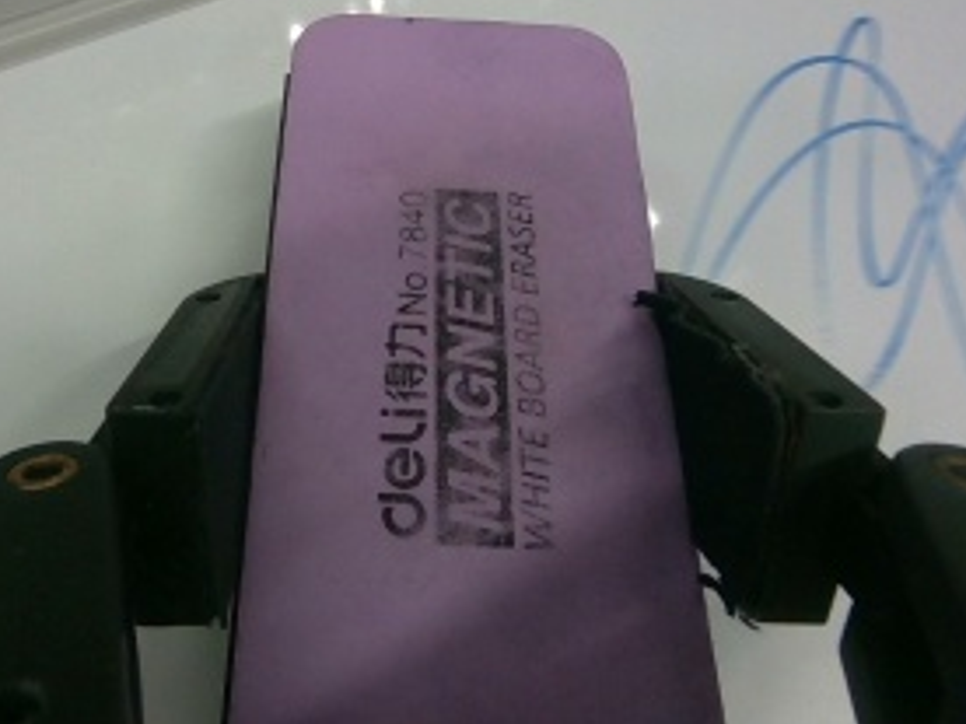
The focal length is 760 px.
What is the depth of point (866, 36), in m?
0.155
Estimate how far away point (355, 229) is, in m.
0.089
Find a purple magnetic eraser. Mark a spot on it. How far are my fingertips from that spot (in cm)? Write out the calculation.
Where the fingertips would meet: pixel (454, 351), depth: about 11.2 cm
Purple magnetic eraser: pixel (470, 578), depth: about 7.4 cm
Ahead = object depth - fingertip depth = 7.4 - 11.2 = -3.8 cm
Right of the fingertips: about -0.2 cm
Down from the fingertips: about 2.0 cm
Straight-line distance = sqrt(ahead^2 + right^2 + down^2) = sqrt((-3.8)^2 + (-0.2)^2 + 2.0^2) = 4.3 cm
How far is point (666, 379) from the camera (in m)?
0.083
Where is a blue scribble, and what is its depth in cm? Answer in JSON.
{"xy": [901, 267], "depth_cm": 13.2}
